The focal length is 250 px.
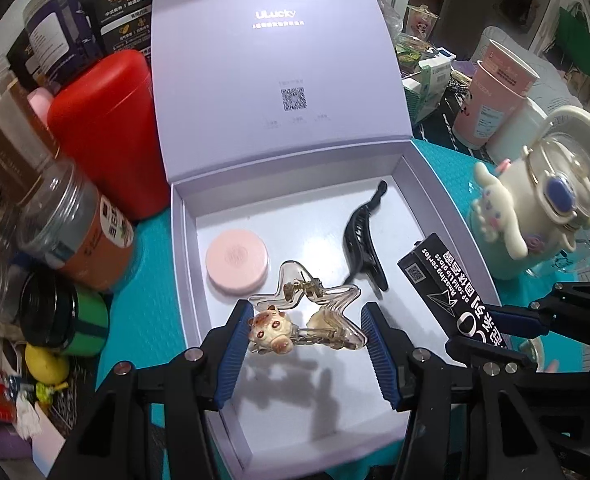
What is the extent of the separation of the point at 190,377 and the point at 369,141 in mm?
215

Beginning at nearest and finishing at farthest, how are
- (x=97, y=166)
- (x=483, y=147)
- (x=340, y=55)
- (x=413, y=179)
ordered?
(x=97, y=166), (x=340, y=55), (x=413, y=179), (x=483, y=147)

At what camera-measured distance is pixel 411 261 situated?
0.427 feet

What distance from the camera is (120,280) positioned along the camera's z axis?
19.0cm

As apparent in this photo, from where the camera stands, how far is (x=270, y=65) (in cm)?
16.7

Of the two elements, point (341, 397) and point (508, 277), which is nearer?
point (341, 397)

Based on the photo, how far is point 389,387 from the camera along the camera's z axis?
0.231 ft

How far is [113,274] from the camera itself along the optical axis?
0.593ft

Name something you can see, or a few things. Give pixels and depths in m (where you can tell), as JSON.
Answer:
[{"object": "open lavender box", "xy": [191, 250], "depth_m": 0.194}, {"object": "clear star-shaped hair clip", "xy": [318, 312]}]

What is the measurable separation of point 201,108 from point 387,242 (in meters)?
0.200

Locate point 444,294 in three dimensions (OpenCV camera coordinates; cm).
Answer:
(8.2, 3.0, 11.8)

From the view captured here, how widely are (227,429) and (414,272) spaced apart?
156mm

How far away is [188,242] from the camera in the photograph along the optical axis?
190 millimetres

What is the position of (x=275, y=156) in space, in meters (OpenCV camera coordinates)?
(-0.016, -0.066, 0.193)

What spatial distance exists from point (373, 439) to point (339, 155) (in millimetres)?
245

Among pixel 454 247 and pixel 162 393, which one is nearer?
pixel 162 393

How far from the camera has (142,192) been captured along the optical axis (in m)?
0.199

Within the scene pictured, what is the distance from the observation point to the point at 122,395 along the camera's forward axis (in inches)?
2.02
